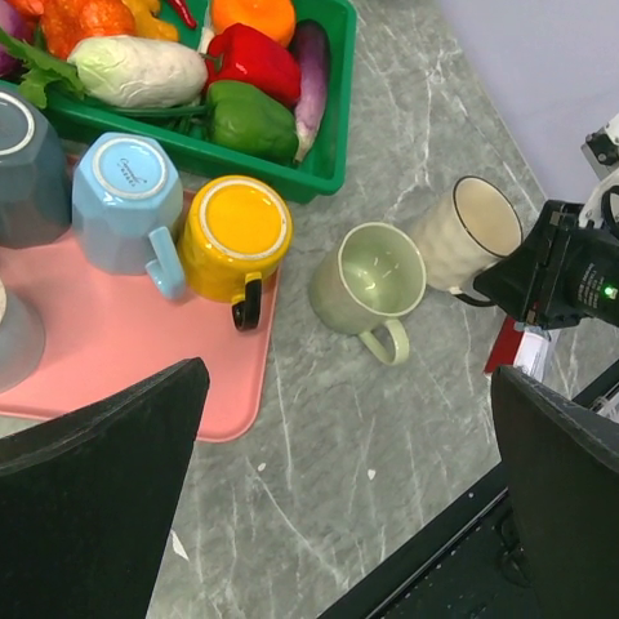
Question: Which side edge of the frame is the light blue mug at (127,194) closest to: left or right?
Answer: left

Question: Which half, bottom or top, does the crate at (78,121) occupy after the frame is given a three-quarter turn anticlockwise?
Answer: top

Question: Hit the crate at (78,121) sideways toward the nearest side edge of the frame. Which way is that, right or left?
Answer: left

